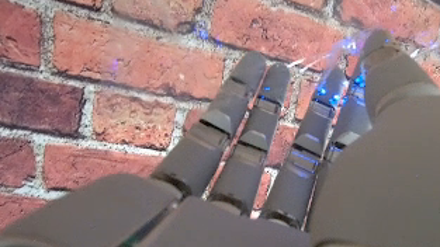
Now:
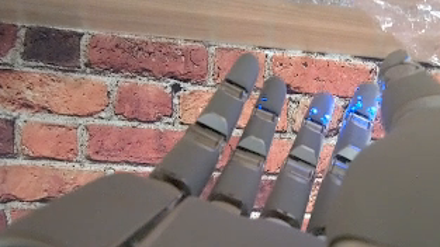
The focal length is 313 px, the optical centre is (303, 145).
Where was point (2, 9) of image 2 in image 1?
out of view
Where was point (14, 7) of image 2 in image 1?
out of view
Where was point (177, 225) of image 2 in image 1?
on the gripper
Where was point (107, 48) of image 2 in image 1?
out of view
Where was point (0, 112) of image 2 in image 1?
out of view
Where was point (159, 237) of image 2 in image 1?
on the gripper
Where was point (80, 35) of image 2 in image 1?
out of view
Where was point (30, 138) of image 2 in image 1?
out of view
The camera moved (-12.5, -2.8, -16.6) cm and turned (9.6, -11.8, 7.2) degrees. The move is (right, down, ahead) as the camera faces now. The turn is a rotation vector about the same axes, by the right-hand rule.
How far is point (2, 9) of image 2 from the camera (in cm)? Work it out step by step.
In image 1: out of view, so can't triangulate
Estimated depth ≈ 40.9 cm
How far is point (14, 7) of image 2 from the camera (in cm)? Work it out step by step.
In image 1: out of view, so can't triangulate
Estimated depth ≈ 39.6 cm
